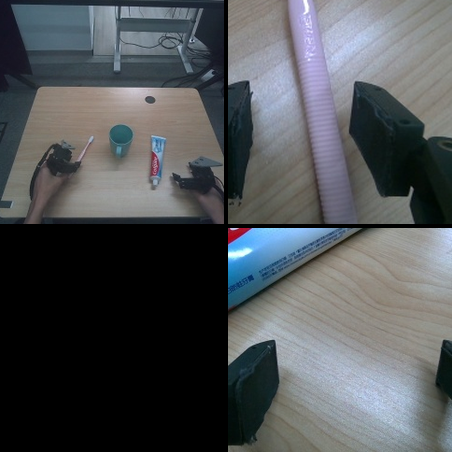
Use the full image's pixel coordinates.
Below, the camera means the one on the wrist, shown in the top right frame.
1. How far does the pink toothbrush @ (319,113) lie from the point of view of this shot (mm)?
112 millimeters
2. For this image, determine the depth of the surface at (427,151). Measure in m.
0.075 meters
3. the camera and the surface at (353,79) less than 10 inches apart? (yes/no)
yes
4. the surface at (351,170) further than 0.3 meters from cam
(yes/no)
no
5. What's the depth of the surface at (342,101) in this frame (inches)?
4.8 inches
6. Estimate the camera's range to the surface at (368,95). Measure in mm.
92 millimeters
